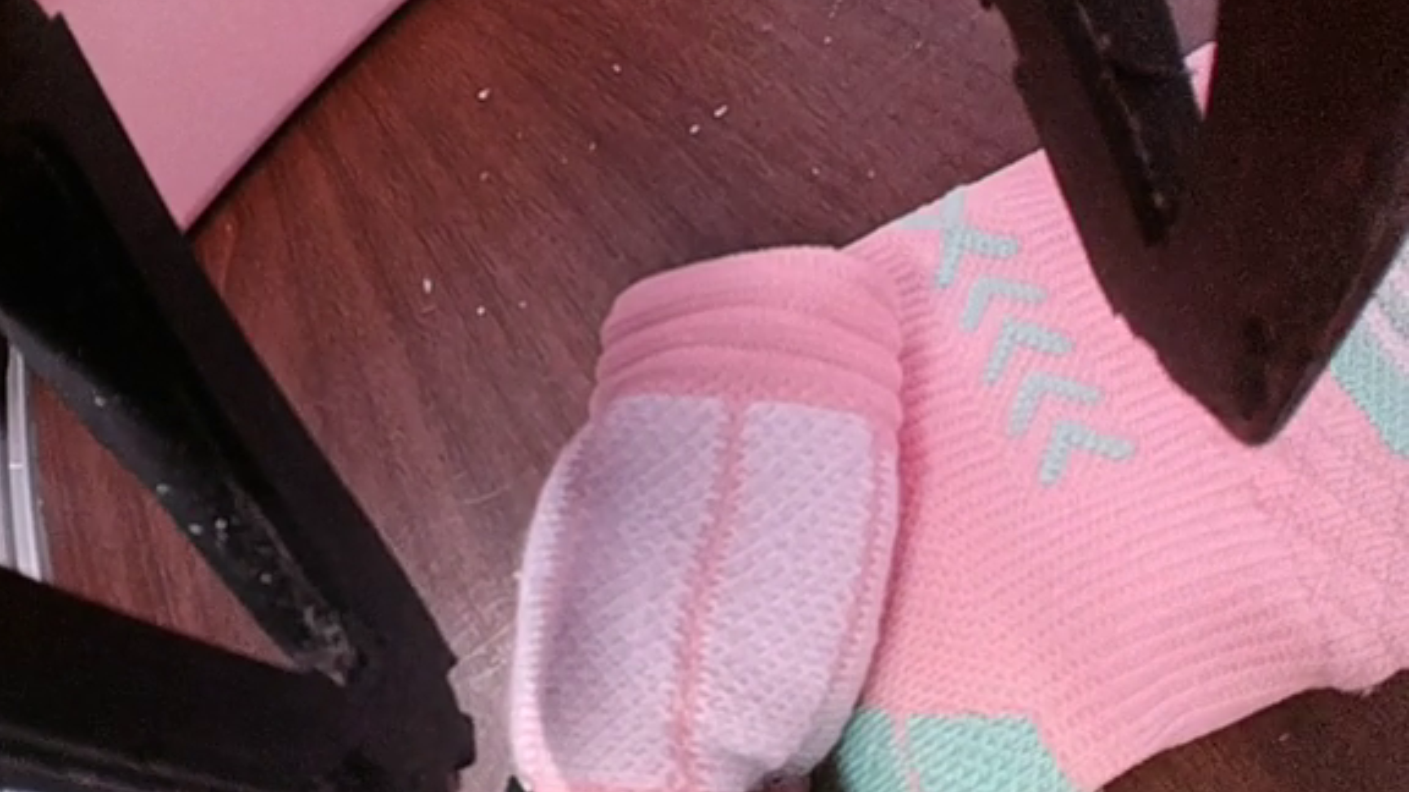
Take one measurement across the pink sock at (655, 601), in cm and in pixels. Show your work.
Physical size ≈ 3.8 cm
Edges: (521, 582), (874, 632)
Size in the image = sqrt((874 - 521)^2 + (632 - 582)^2) = 357 px
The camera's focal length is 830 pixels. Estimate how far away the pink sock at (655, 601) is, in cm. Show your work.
Distance from the camera = focal length * physical size / size in the image = 830 * 3.8 / 357 = 8.8 cm
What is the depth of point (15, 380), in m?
0.21
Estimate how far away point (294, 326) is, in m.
0.15
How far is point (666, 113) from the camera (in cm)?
13.3
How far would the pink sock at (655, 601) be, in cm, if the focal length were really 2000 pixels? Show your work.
Distance from the camera = focal length * physical size / size in the image = 2000 * 3.8 / 357 = 21.3 cm
